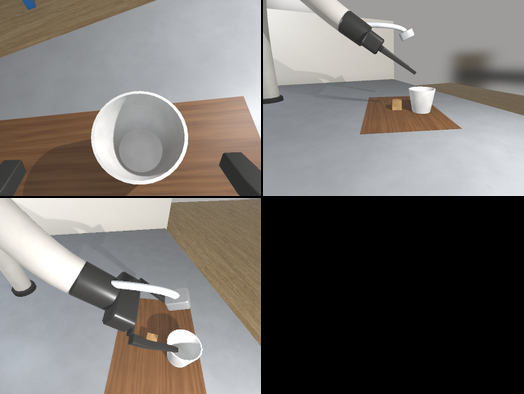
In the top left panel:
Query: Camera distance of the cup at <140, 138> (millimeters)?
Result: Close to 239 mm.
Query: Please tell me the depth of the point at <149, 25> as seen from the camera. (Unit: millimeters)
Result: 350 mm, roughly.
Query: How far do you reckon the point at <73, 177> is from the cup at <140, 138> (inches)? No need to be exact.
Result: Straight line: 4 in.
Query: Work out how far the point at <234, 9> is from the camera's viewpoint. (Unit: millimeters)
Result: Close to 347 mm.
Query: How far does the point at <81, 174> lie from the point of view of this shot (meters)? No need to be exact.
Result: Approximately 0.22 m.
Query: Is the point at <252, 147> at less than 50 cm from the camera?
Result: Yes.
